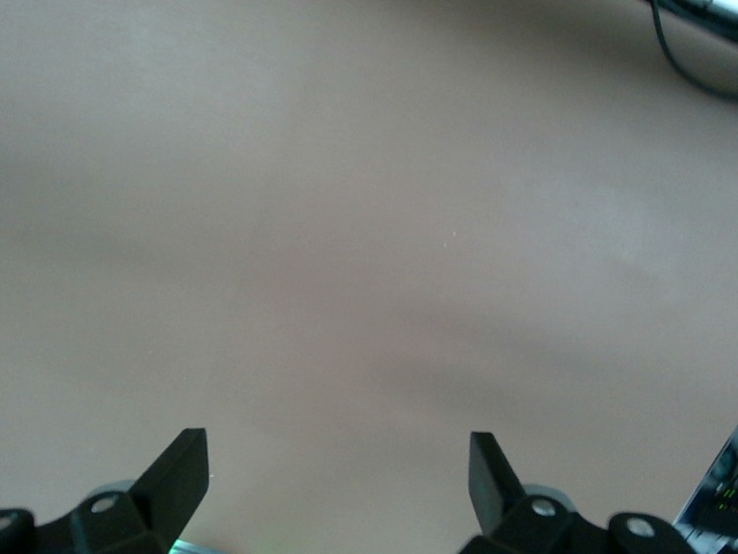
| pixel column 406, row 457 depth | 658mm. |
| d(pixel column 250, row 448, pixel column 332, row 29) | 568mm. |
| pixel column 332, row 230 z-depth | 576mm. |
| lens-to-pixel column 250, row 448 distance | 646mm. |
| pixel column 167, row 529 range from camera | 124mm. |
